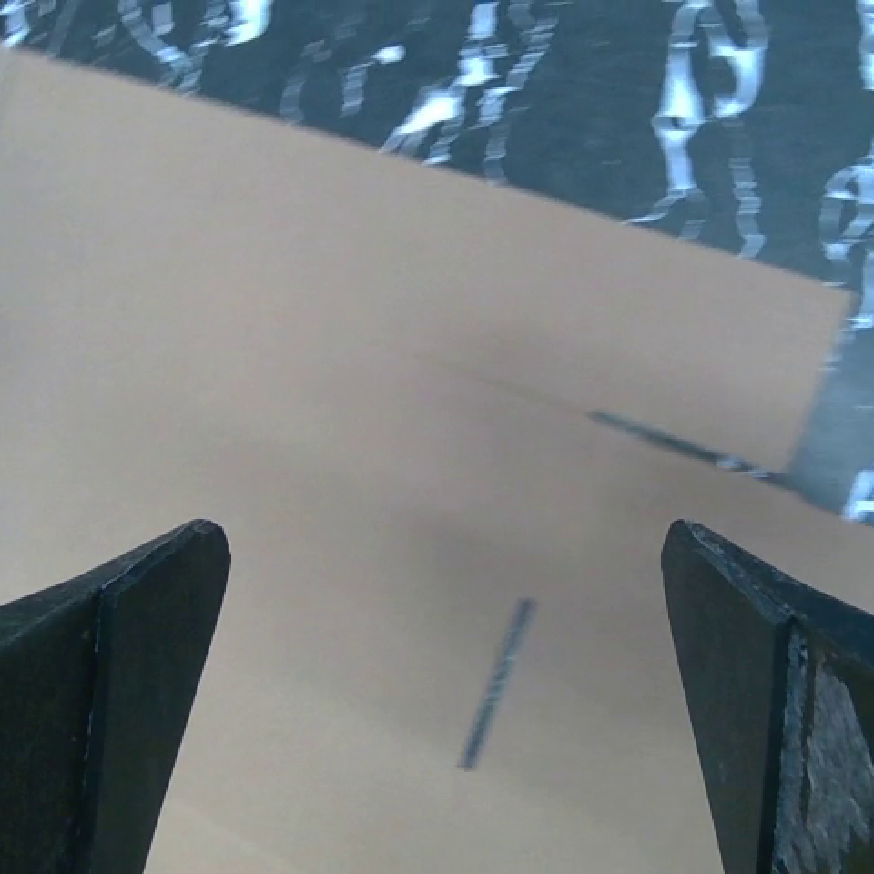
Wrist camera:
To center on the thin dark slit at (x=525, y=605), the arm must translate right.
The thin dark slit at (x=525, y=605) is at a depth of 24.9 centimeters.
